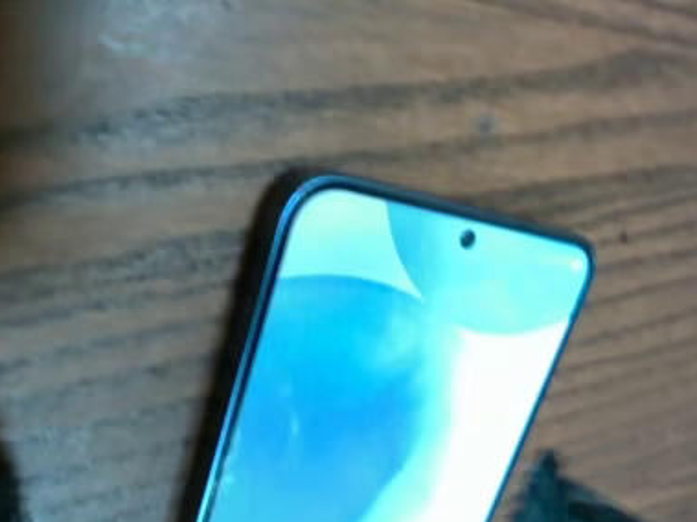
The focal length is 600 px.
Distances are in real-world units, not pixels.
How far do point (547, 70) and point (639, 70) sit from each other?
0.026 metres

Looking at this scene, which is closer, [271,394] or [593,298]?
[271,394]

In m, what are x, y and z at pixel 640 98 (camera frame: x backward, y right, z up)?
(-0.137, 0.062, 0.035)

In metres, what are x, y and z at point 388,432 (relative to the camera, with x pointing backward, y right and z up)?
(-0.117, 0.008, -0.034)

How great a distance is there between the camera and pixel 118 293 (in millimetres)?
89

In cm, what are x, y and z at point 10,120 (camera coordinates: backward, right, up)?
(-7.5, -4.5, 1.9)

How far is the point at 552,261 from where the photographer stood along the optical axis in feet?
0.409

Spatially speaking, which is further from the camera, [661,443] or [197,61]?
[661,443]

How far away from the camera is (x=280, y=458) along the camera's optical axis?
10.6 cm

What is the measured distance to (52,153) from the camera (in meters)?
0.079

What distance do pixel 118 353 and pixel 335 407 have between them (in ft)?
0.131

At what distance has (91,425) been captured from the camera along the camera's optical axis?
9.3 centimetres

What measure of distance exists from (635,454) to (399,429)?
10.5 cm

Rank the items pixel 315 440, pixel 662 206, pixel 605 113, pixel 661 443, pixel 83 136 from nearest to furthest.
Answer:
pixel 83 136 < pixel 315 440 < pixel 605 113 < pixel 662 206 < pixel 661 443

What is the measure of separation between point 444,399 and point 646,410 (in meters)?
0.091

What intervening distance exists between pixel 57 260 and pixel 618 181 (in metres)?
0.119

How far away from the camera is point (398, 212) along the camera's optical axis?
10.2cm

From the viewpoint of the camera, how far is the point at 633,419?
0.590ft

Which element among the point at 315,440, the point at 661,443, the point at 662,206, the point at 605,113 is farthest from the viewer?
the point at 661,443

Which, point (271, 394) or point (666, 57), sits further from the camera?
point (666, 57)

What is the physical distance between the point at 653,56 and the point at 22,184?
12.7 centimetres

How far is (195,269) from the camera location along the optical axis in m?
0.095

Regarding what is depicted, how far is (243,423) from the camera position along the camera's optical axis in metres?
0.099
